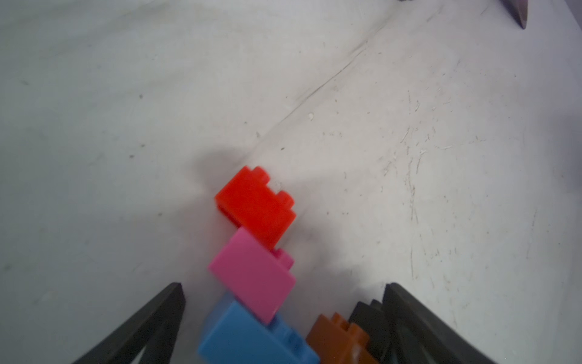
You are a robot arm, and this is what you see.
* **claw tip to the pink brick @ (252, 274) distance:** 2.5 cm
* **remaining stroke from the gripper tips to the red brick @ (256, 207):** 1.4 cm
* **fingertip-to-black brick @ (366, 321) distance:** 5.0 cm
* **the red brick @ (256, 207) up/down offset (gripper frame):** 3.7 cm up
* **tip-to-orange-brown brick @ (338, 342) offset:** 2.4 cm to the right; 1.8 cm down; 1.0 cm back
